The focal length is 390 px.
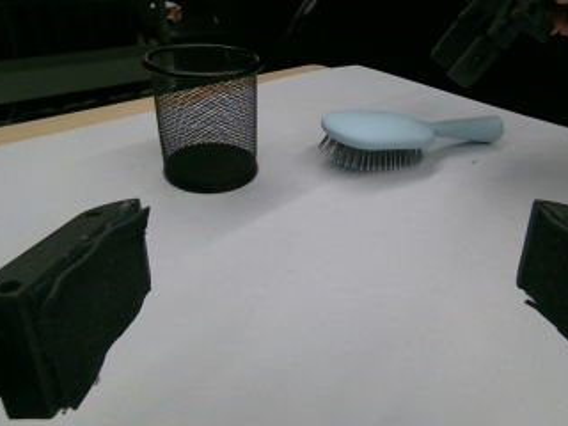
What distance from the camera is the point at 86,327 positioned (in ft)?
0.232

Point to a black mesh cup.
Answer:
(205, 114)

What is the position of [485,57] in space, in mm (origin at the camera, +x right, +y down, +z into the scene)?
(173, -133, 318)

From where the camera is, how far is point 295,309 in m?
0.228

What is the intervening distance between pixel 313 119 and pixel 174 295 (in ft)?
0.992

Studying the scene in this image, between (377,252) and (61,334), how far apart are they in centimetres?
23.2

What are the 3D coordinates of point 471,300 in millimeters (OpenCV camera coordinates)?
(119, 56, 237)

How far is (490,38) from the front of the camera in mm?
307

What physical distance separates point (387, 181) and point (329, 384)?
214 millimetres

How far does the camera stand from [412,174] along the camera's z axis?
368 millimetres

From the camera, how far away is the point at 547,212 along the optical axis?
0.080 metres

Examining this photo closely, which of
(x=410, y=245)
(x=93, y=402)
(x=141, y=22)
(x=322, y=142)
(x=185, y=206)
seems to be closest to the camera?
(x=93, y=402)

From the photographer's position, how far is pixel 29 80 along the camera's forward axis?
1.472 m

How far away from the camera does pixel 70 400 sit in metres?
0.066

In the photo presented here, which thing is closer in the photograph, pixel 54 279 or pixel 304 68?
pixel 54 279

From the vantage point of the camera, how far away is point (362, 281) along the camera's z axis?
249 mm

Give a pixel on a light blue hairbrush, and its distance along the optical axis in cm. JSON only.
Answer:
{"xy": [377, 130], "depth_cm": 35.1}

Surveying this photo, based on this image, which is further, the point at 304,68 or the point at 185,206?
the point at 304,68

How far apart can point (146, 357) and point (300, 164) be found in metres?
0.230
